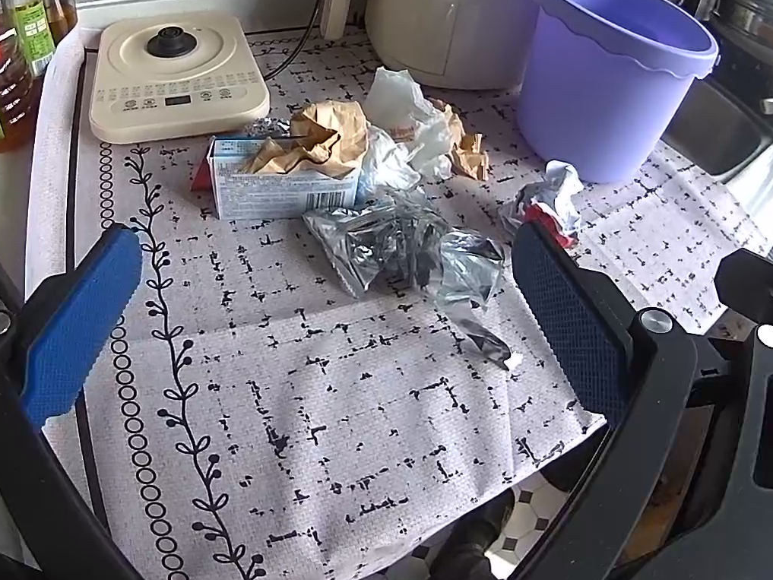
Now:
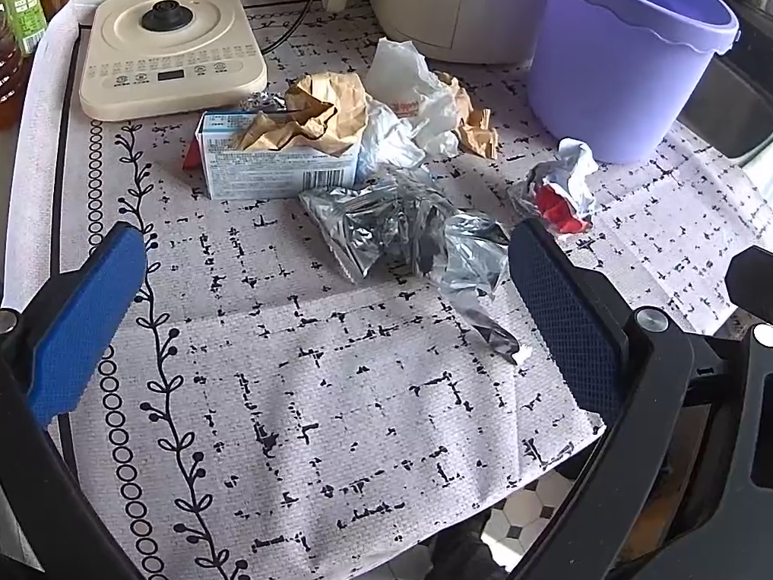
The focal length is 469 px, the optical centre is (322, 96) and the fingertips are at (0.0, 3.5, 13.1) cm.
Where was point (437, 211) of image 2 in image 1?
[433, 229]
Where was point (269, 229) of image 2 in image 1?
[275, 248]
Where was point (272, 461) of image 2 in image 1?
[284, 461]
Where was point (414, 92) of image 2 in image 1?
[410, 118]
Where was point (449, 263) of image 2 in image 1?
[444, 277]
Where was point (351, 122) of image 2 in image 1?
[353, 147]
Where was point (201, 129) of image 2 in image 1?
[211, 154]
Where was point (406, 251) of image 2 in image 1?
[404, 267]
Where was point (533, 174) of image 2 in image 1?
[522, 194]
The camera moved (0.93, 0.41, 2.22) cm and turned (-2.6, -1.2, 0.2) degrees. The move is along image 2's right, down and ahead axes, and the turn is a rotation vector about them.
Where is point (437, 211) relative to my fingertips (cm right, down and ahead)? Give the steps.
In image 1: (433, 229)
Lens distortion: small
With the camera's turn undone = (433, 229) rotated by (2.6, 1.2, -0.2) degrees = (442, 207)
Disparity in x = 442 − 437 = 5 px, too small to triangulate
Depth ≈ 25.0 cm
Right of the camera ≈ 6.4 cm
Down from the camera ≈ 6.4 cm
From the fingertips = (right, down, depth) − fingertips = (6.4, 6.4, 25.0) − (0.0, 3.5, 13.1) = (6.4, 2.9, 11.9) cm
Between the fingers? no
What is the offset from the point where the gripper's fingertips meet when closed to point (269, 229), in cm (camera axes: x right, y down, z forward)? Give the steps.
In image 1: (275, 248)
Lens distortion: small
With the camera's turn undone = (275, 248) rotated by (2.6, 1.2, -0.2) degrees = (286, 225)
Disparity in x = 286 − 269 = 17 px
Pixels from centre = 286 − 322 = -36 px
Depth = (focal length × move right − pixels from centre × move ahead) ÷ disparity = (469 × 0.93 − (-36) × 2.22) ÷ 17 = (436.17 − (-79.92)) ÷ 17 = 516.09 ÷ 17 = 30.4 cm
Right of the camera ≈ -3.6 cm
Down from the camera ≈ 9.0 cm
From the fingertips = (right, down, depth) − fingertips = (-3.6, 9.0, 30.4) − (0.0, 3.5, 13.1) = (-3.6, 5.5, 17.3) cm
Between the fingers? no
